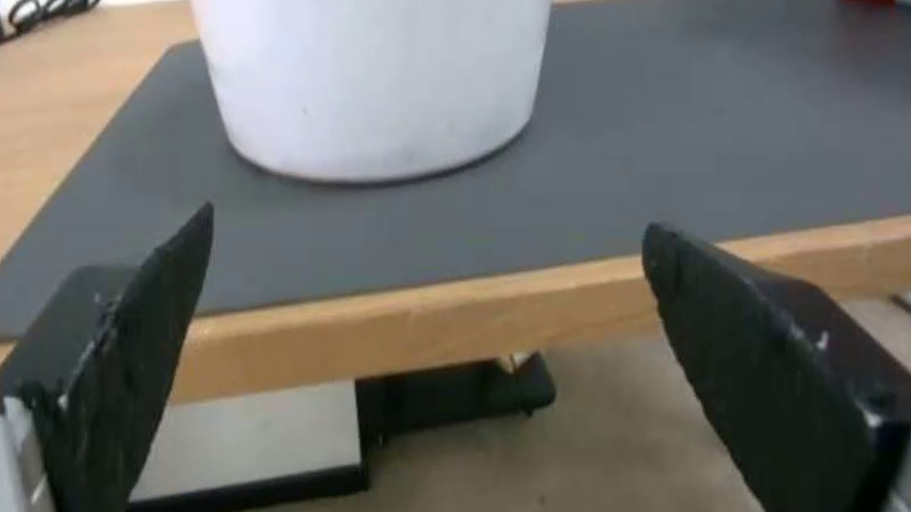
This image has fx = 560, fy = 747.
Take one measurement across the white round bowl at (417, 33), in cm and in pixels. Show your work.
True size ≈ 17.9 cm
Edge pixels: (203, 52), (547, 23)
Size in pixels = sqrt((547 - 203)^2 + (52 - 23)^2) = 345 px
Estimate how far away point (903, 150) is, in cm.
28.5
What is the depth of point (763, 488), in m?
0.09
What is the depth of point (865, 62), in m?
0.39
